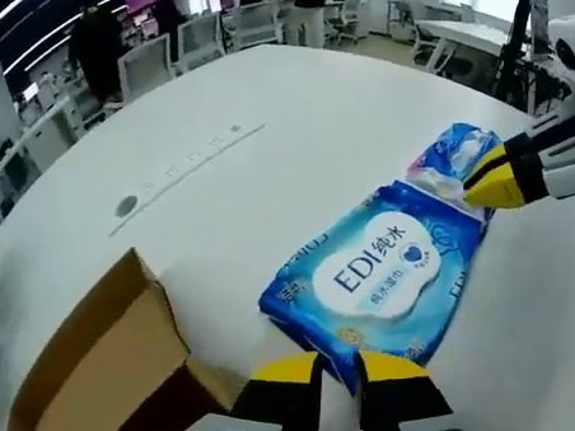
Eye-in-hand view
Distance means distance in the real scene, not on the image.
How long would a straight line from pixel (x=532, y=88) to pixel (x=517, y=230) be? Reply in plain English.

Between pixel (x=532, y=88) and pixel (x=517, y=230), the distance is 71.3 in.

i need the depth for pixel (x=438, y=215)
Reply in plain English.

The camera sees pixel (x=438, y=215) at a depth of 8.3 in.

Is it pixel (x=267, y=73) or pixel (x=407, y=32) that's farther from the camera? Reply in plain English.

Comparing how far pixel (x=267, y=73) and pixel (x=407, y=32) are from the camera, the farther is pixel (x=407, y=32).

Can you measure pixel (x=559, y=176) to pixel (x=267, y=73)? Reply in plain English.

A straight line from pixel (x=559, y=176) to pixel (x=267, y=73) would be 26.0 in long.

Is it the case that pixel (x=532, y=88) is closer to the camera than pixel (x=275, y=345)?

No.

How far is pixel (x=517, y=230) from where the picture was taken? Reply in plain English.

From the viewpoint of this photo, pixel (x=517, y=230) is 8.4 in away.

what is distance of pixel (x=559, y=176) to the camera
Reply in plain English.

The distance from the camera to pixel (x=559, y=176) is 3.7 in.

